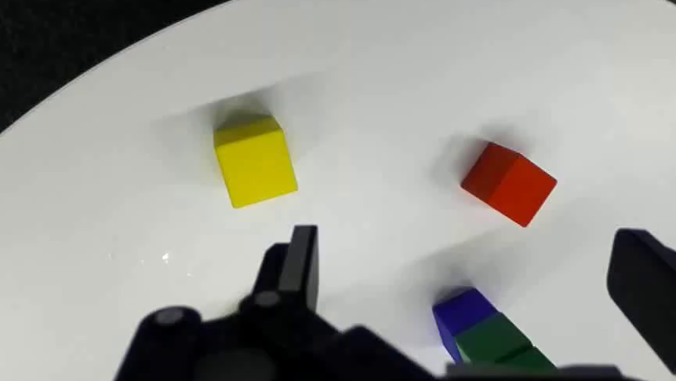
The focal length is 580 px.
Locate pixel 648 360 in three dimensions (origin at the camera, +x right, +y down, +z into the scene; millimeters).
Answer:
(342, 188, 622)

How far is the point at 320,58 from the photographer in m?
0.439

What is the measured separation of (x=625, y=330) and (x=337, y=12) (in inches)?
17.67

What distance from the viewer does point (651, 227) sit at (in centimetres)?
56.6

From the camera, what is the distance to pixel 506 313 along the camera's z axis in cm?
55.5

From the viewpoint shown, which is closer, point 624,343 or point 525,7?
point 525,7

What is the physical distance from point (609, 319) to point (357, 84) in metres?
0.372

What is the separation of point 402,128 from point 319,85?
79mm

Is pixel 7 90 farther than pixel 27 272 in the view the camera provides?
Yes

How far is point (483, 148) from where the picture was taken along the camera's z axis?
1.621ft

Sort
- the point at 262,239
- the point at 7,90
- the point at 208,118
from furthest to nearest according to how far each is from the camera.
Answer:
the point at 7,90 → the point at 262,239 → the point at 208,118

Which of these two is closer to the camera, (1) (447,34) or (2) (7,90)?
(1) (447,34)

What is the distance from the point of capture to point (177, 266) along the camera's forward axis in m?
0.464

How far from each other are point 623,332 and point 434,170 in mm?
300

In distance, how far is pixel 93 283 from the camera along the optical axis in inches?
17.87

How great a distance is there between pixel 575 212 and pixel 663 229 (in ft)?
0.369

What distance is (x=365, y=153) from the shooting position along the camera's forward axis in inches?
18.53

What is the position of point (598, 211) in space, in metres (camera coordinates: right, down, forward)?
(0.252, 0.020, 0.545)

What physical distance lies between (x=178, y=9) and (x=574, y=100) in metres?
0.899

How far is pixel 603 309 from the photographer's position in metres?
0.584

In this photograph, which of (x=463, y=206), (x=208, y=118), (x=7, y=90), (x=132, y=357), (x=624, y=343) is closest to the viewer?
(x=132, y=357)

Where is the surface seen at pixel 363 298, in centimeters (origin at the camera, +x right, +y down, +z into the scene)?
(2.3, 9.6, 51.2)

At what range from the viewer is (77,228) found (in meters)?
0.439
